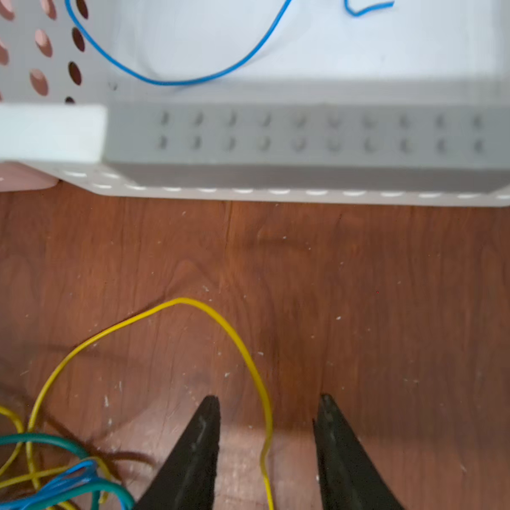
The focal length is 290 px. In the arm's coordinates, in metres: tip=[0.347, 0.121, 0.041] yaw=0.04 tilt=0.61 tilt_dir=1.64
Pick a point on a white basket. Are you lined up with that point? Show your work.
White basket: at (392, 140)
Spot straight below the gripper: (272, 384)
Gap right in the image ≈ 0.024 m
Gap up in the image ≈ 0.064 m
Image right, in the arm's axes = (cos(yaw), sin(yaw)) = (cos(0.04), sin(0.04)) = (0.999, 0.040)
Image up, in the arm's axes = (-sin(yaw), cos(yaw)) = (-0.040, 0.999)
Move = gap right * image right + gap up * image up = 0.024 * (0.999, 0.040) + 0.064 * (-0.040, 0.999) = (0.021, 0.065) m
Target = tip + move = (0.347, 0.121) + (0.021, 0.065) = (0.368, 0.186) m
Distance to move = sqrt(0.021^2 + 0.065^2) = 0.068 m
Lined up (within 0.02 m)? 0.068 >= 0.02, so no
